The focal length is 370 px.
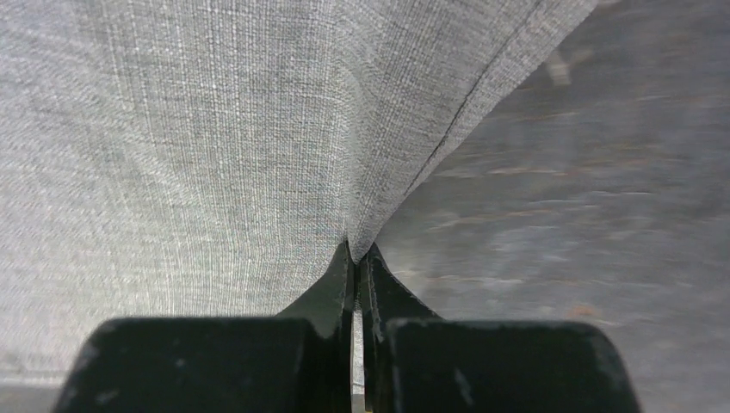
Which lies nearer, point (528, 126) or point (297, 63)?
point (297, 63)

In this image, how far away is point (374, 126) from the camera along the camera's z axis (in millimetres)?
120

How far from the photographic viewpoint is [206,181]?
128mm

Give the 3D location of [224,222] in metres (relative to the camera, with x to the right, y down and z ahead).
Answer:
(-0.052, 0.005, 0.140)

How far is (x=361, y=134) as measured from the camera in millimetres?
122

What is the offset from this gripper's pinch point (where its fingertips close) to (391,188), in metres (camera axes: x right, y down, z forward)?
(0.012, -0.024, -0.017)

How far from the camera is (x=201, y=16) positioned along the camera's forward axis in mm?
97

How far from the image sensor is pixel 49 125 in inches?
4.35

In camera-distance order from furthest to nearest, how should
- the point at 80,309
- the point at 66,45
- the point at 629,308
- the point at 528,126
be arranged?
the point at 629,308, the point at 80,309, the point at 528,126, the point at 66,45

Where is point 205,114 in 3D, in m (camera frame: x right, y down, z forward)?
(-0.048, -0.029, 0.113)

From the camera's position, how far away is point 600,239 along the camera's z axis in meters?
0.166

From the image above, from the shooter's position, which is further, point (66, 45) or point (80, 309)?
point (80, 309)

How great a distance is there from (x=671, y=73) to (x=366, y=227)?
0.374 ft

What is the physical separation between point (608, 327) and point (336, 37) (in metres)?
0.215

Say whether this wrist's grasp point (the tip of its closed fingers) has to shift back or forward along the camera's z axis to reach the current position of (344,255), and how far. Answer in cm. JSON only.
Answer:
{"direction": "back", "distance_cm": 2.6}

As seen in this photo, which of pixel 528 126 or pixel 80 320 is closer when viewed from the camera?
pixel 528 126

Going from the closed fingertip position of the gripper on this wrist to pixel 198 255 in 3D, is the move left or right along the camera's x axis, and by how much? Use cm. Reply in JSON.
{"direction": "left", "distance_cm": 6.4}

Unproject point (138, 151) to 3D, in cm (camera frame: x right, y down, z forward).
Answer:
(-7.2, -1.8, 11.9)

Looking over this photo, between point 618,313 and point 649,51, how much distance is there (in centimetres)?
14.8

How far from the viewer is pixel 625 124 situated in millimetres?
131

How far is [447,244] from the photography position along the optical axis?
0.519 ft

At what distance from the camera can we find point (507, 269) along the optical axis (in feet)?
0.564

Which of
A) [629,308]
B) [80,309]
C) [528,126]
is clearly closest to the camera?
[528,126]

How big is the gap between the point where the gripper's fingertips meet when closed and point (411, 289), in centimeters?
4.0

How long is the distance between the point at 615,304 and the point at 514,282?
0.068 meters

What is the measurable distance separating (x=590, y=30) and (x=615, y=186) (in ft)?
0.219

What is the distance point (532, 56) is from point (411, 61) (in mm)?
37
